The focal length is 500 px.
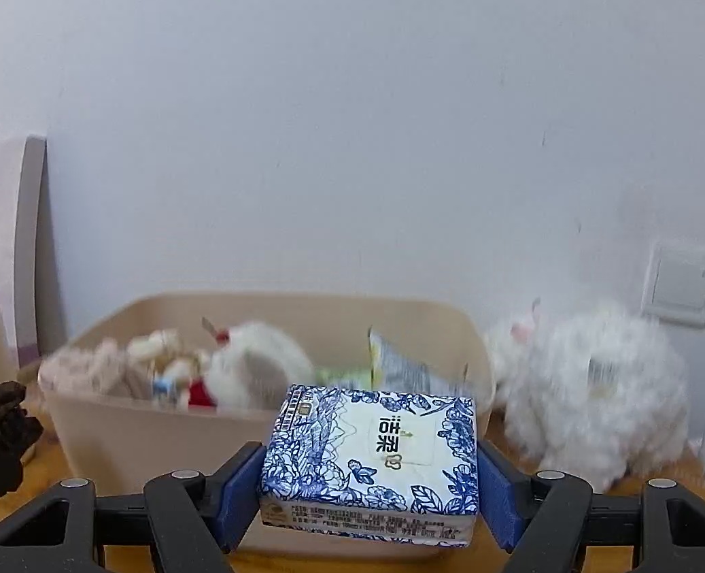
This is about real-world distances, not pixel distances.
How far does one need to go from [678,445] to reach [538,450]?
0.406 ft

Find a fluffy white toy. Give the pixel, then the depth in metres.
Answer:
(591, 396), 0.325 metres

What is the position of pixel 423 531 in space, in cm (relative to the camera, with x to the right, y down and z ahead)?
(1.7, 5.9, 11.4)

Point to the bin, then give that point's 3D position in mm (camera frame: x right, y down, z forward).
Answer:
(148, 444), at (-114, 85, 258)

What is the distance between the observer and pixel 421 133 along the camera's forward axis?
512 millimetres

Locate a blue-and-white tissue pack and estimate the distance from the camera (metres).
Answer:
(373, 464), 0.121 metres

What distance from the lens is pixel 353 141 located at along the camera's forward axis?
529mm

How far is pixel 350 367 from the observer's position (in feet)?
1.464

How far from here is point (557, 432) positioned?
1.117ft

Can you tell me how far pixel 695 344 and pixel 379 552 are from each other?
44.4cm

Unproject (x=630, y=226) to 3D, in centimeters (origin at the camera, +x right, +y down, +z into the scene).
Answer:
(29.3, -6.9, 48.4)

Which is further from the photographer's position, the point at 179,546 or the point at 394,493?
the point at 394,493

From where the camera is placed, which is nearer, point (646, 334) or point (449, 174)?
point (646, 334)

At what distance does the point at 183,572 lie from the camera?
0.060 metres

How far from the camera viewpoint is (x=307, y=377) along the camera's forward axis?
1.159 ft

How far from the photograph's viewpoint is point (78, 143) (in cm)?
60.4

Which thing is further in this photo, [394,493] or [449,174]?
[449,174]

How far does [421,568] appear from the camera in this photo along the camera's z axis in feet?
0.933

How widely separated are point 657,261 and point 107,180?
0.668 metres

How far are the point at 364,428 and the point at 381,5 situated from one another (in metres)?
0.487
